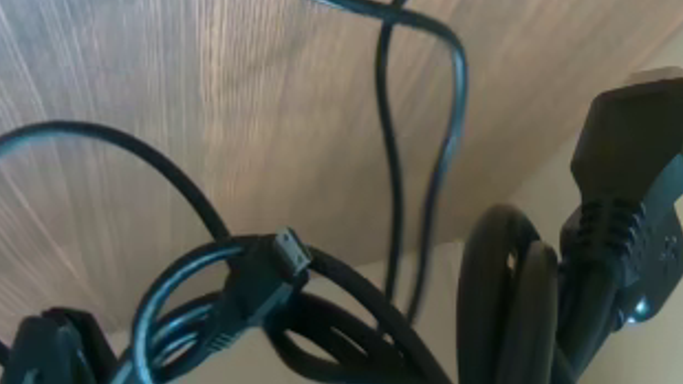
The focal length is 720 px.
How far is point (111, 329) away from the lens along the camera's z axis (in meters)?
0.980

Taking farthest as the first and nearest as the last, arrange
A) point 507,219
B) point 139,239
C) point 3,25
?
point 139,239 → point 3,25 → point 507,219

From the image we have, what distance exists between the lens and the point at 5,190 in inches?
20.44

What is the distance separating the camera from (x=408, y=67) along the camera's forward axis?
0.503 metres

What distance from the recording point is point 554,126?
0.716m

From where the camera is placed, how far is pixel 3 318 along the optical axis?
0.792 meters

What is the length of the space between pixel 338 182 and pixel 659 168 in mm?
562

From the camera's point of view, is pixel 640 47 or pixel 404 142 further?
pixel 404 142

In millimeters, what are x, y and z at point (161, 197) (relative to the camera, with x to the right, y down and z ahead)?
(-137, 6, 606)

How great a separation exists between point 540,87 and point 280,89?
0.238 metres

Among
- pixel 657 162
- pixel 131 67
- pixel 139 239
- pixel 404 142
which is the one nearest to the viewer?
pixel 657 162

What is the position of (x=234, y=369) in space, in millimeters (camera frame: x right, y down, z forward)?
(-141, 243, 1005)

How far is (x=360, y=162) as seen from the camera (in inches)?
25.92

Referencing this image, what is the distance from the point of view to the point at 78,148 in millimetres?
493

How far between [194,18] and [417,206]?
1.632 feet

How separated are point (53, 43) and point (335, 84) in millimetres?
178

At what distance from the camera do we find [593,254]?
0.118 metres

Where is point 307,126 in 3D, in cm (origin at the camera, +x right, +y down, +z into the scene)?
(-2.2, -4.8, 55.5)

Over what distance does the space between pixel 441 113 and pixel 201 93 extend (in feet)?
0.703

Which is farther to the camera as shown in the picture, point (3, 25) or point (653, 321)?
point (653, 321)

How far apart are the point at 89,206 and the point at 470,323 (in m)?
0.531

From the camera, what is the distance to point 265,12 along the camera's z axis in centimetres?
40.2
